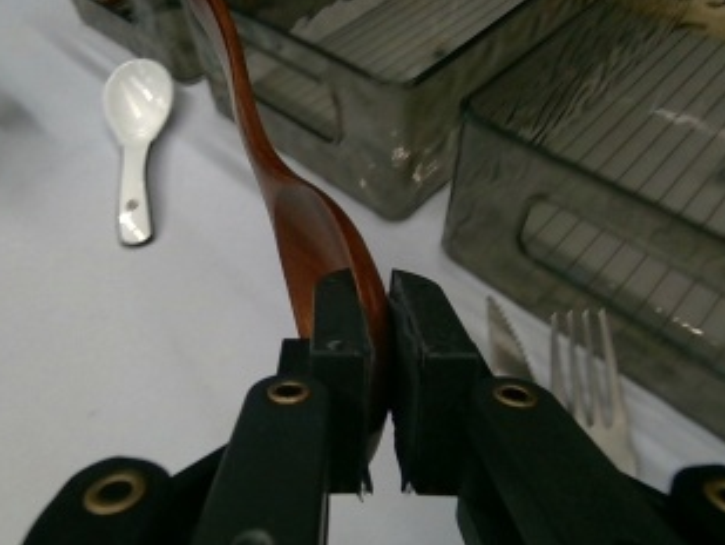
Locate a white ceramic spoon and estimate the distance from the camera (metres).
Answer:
(134, 123), 0.289 metres

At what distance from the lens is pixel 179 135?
29.5 cm

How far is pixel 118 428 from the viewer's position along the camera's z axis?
0.631ft

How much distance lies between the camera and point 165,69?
0.324m

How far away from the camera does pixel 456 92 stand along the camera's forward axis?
0.707 feet

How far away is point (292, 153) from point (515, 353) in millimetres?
151

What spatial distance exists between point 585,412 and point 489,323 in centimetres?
4.8

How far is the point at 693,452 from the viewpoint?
183mm

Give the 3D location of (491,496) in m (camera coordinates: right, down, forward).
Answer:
(0.017, 0.029, 0.067)

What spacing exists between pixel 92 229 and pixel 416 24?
0.251 meters

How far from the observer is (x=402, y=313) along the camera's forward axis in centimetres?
8.8

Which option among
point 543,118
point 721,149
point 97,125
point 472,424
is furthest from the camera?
point 97,125

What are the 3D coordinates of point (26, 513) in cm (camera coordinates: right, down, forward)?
(-12.2, 8.7, 17.4)

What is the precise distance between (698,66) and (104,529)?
1.214ft

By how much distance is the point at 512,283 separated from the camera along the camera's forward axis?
21.0cm

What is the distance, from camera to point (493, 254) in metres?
0.208

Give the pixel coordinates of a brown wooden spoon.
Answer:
(292, 212)

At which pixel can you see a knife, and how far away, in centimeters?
(505, 334), 21.1 centimeters

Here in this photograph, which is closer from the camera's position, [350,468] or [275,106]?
[350,468]

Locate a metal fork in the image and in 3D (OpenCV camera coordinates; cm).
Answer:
(587,372), at (8.2, 3.7, 19.5)

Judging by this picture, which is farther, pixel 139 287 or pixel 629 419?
pixel 139 287
